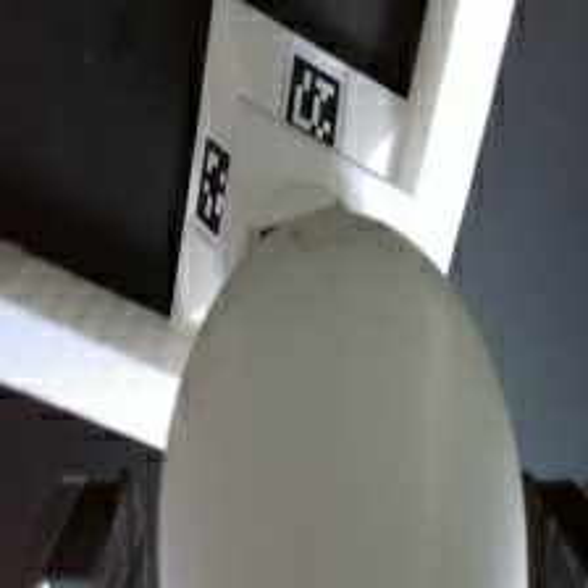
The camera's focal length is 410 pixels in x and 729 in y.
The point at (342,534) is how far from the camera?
Close to 5.4 cm.
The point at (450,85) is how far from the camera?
Close to 15.9 cm.
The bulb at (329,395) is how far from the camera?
Close to 5.7 cm.
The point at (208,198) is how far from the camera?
Close to 17.7 cm.
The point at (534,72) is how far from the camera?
Close to 19.2 cm.
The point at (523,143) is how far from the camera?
Close to 19.8 cm.
